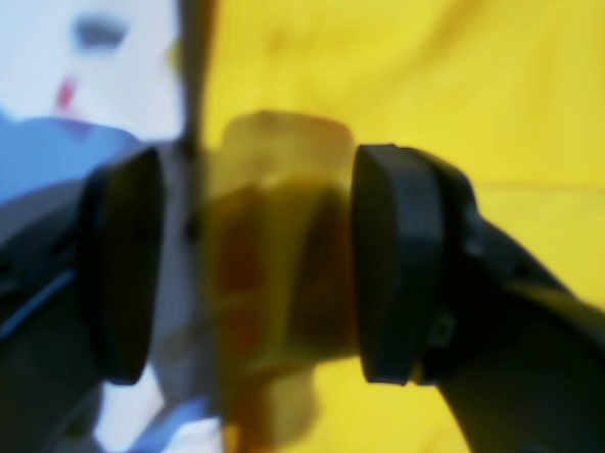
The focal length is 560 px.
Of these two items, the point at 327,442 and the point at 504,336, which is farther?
the point at 327,442

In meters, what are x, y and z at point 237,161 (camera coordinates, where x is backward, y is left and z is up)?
(-0.126, 0.015, 0.015)

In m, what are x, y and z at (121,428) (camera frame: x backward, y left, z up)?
(-0.125, 0.042, -0.046)

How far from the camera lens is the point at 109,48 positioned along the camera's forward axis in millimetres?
115

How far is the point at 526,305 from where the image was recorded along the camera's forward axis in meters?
0.075

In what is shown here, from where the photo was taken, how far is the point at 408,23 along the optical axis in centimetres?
13.4

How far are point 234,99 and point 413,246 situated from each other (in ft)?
0.194

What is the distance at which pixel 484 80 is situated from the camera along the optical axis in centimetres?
13.7

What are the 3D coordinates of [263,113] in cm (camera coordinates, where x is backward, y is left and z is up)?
(-12.6, 0.9, 2.6)

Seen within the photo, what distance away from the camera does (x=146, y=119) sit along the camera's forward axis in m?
0.119

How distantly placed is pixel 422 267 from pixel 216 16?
7.3 centimetres

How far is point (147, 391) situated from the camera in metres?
0.126

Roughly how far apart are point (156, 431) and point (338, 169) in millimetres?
74

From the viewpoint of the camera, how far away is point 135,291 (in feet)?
0.324

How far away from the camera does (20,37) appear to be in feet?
0.356

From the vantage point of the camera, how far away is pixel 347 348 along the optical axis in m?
0.141

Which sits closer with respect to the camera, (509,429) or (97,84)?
(509,429)

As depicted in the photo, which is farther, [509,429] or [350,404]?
[350,404]

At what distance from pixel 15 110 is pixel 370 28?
8.1cm

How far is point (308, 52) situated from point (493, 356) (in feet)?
0.261

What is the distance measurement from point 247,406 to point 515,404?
0.073 m
